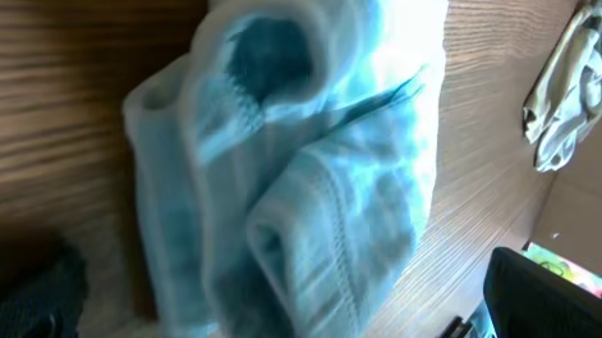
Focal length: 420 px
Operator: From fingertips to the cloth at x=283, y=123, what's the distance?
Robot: 1.3 inches.
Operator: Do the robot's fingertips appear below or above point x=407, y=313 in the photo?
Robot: Above.
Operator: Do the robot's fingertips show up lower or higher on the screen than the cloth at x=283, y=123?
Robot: Lower.
